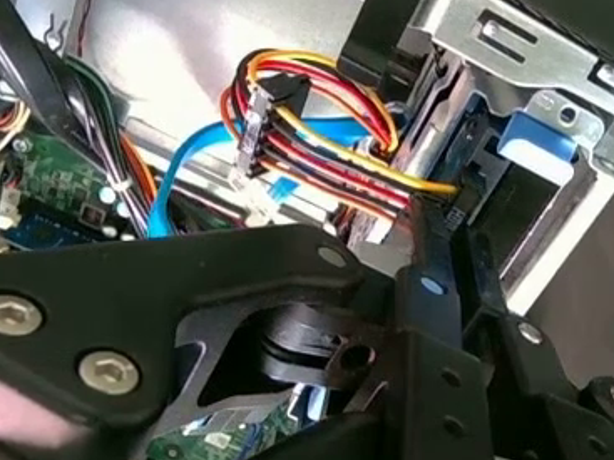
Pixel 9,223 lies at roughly 32 cm from the camera.
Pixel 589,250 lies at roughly 27 cm from the camera.
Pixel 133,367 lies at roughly 8 cm from the camera.
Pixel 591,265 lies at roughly 26 cm from the camera.
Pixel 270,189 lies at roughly 27 cm from the camera.
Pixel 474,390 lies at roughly 9 cm from the camera.
